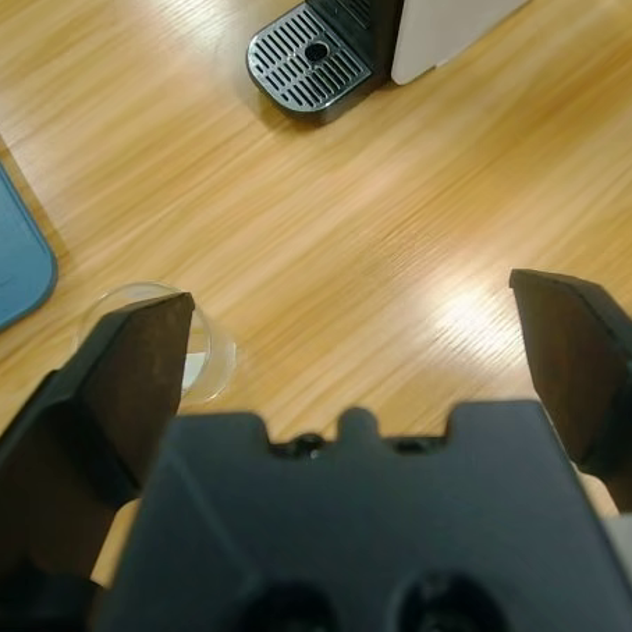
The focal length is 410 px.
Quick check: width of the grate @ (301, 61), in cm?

8cm.

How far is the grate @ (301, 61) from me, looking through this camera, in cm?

32cm.

